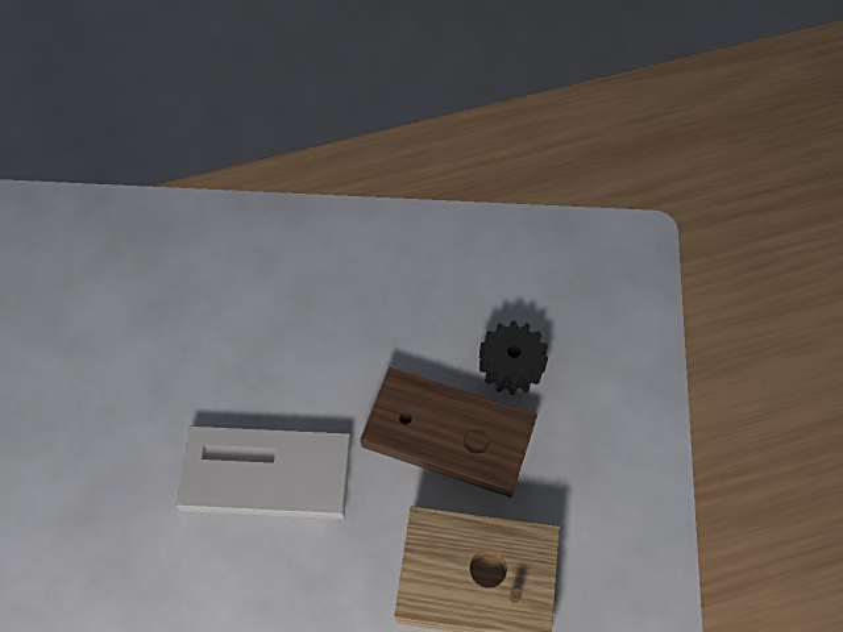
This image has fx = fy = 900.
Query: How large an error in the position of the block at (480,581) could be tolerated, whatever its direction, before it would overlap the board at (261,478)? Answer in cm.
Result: 4
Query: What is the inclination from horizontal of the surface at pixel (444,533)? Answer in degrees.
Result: 0
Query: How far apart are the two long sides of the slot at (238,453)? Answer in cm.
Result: 1
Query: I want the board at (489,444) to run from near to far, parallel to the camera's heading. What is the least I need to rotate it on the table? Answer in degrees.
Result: 68
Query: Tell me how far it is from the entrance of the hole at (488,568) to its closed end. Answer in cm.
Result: 2
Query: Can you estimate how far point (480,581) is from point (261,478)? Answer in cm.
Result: 15
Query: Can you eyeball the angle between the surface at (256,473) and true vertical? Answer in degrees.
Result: 90
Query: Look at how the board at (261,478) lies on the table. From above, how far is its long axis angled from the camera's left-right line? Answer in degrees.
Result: 3
